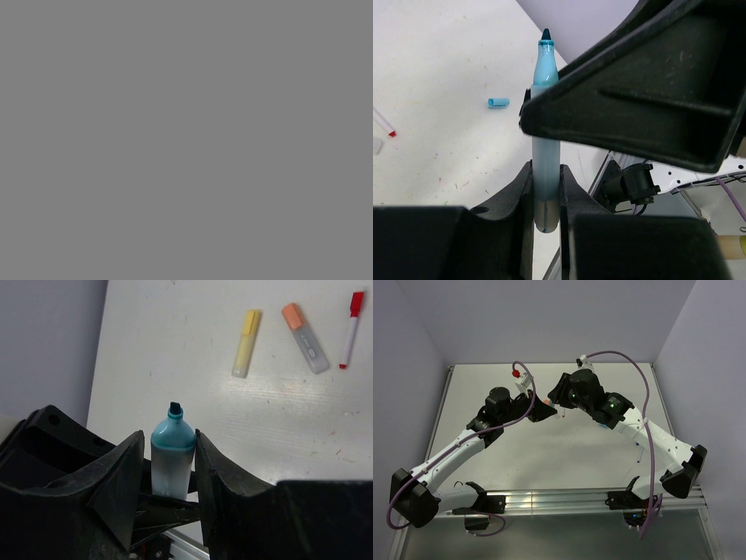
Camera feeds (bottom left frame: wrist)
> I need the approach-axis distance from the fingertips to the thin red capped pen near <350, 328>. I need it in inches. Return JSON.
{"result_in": 9.1}
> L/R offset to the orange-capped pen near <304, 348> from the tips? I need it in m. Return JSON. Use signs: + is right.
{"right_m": 0.196}
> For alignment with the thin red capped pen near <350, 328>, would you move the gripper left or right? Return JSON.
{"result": "right"}
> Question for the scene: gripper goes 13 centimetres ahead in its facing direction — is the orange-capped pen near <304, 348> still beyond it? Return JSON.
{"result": true}
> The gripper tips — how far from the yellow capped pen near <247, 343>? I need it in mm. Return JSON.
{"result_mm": 344}
